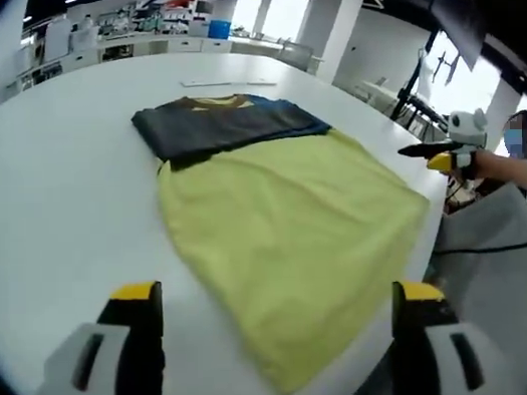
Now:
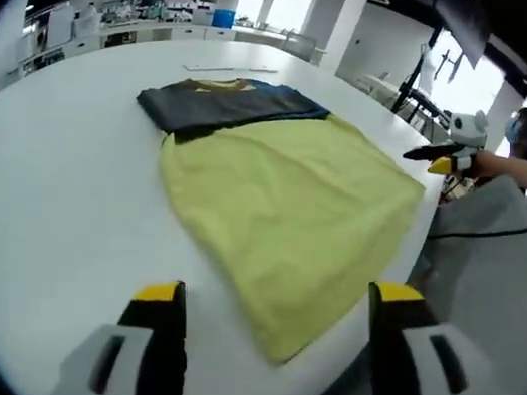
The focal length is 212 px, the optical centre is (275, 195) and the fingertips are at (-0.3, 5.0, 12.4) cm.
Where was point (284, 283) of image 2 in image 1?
[288, 318]
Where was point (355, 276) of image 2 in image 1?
[360, 304]
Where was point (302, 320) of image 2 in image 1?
[307, 354]
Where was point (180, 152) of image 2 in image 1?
[176, 181]
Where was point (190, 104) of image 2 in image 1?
[187, 126]
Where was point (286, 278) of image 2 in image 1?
[290, 313]
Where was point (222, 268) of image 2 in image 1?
[224, 305]
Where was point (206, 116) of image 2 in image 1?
[203, 139]
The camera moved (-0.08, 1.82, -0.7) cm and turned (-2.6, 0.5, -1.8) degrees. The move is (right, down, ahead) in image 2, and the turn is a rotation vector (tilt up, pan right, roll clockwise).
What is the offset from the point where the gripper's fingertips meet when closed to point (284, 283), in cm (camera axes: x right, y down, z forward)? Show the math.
Same point in image 1: (288, 318)
Lens distortion: too large to triangulate
Depth by eye ≈ 14.5 cm
Right of the camera ≈ 0.7 cm
Down from the camera ≈ 6.4 cm
Offset = (right, down, depth) − fingertips = (0.7, 6.4, 14.5) − (-0.3, 5.0, 12.4) = (1.0, 1.4, 2.1) cm
Is that point where the fingertips would close? no
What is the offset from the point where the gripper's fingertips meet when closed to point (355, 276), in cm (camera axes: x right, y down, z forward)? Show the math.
Same point in image 1: (360, 304)
Lens distortion: too large to triangulate
Depth by eye ≈ 16.9 cm
Right of the camera ≈ 7.2 cm
Down from the camera ≈ 7.2 cm
Offset = (right, down, depth) − fingertips = (7.2, 7.2, 16.9) − (-0.3, 5.0, 12.4) = (7.5, 2.2, 4.5) cm
Is that point where the fingertips would close? no
